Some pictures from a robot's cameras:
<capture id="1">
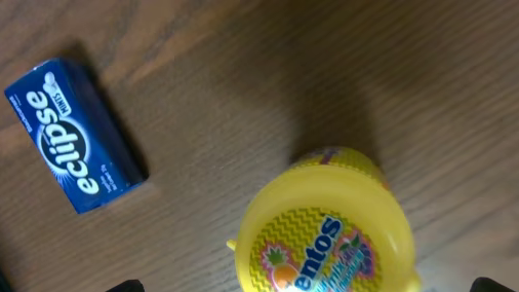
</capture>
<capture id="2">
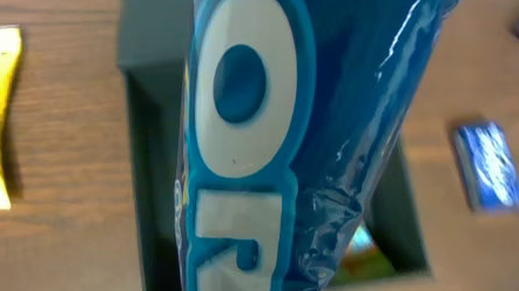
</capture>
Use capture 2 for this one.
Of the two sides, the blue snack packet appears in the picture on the right.
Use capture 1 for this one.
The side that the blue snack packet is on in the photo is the left.
